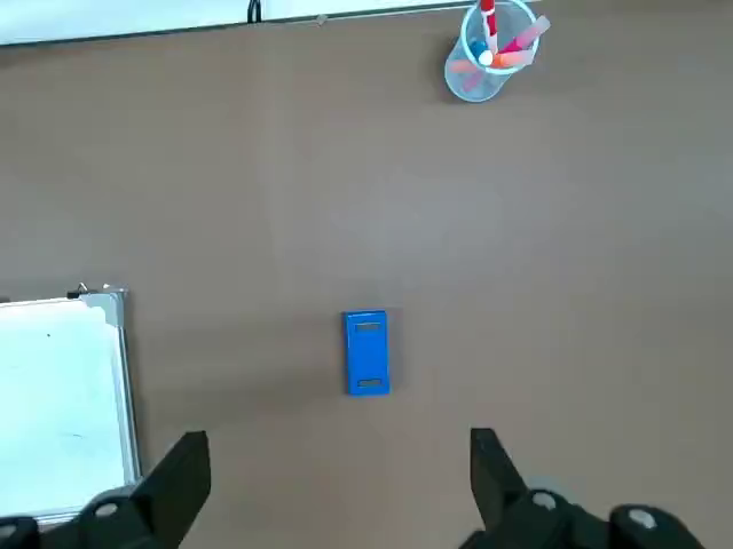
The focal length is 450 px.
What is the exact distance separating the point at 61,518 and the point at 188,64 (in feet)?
2.04

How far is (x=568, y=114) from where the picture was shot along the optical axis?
0.60 meters

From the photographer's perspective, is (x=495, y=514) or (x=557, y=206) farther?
(x=557, y=206)

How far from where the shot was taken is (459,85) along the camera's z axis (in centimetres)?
57.0

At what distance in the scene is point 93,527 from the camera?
9.1 centimetres

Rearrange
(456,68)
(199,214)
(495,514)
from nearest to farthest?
(495,514)
(456,68)
(199,214)

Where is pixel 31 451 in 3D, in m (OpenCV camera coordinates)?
(-0.443, 0.230, 0.580)

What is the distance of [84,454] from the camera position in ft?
1.91

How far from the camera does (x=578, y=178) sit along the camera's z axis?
1.968 ft

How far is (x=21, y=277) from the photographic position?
58.1 cm

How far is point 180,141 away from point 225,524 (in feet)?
1.70

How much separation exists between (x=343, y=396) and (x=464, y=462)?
0.19 metres

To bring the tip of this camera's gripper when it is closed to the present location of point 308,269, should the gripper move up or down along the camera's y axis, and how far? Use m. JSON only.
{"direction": "up", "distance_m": 0.064}

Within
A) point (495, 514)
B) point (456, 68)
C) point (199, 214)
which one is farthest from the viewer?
point (199, 214)

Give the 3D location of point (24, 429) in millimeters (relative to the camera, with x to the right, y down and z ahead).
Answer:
(-451, 201, 579)

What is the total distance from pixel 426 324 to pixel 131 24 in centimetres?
55.7

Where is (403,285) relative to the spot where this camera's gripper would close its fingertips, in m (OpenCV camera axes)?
(0.056, -0.043, 0.441)

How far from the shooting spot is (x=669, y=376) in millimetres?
610

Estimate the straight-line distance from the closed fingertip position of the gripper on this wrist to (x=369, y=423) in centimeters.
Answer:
46.7

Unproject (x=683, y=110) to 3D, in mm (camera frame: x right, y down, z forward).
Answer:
(431, -228, 602)

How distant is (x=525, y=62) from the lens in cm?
49.9

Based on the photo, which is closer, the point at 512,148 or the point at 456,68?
the point at 456,68

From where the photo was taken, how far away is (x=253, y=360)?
59.3 cm

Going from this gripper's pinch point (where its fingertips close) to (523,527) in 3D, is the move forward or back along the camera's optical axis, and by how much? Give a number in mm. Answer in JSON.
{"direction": "back", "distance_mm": 69}

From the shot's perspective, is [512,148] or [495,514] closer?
[495,514]

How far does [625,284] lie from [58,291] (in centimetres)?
76.4

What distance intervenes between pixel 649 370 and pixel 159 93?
763 millimetres
